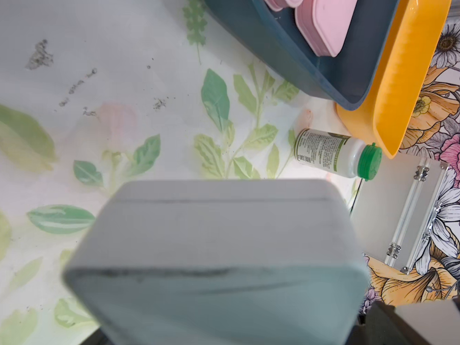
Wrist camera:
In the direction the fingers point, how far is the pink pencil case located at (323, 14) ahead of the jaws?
Approx. 228 mm.
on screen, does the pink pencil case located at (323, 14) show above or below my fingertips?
In the photo, the pink pencil case located at (323, 14) is above the fingertips.
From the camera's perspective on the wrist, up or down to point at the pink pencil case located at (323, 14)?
I'd say up.
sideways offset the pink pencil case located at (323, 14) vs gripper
Just about 69 mm to the right.
